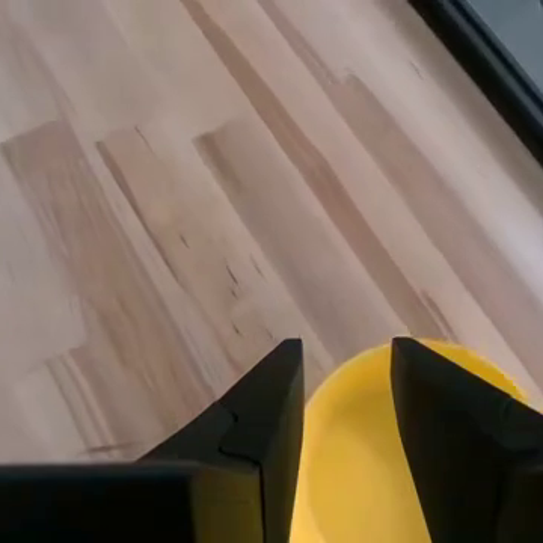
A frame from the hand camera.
### In the end effector's frame, what displacement reaches the yellow bowl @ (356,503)?
1: right 1.3 cm, up 13.1 cm, forward 8.6 cm 2: right 1.3 cm, down 13.1 cm, forward 8.6 cm
2: right 1.3 cm, down 13.1 cm, forward 8.6 cm

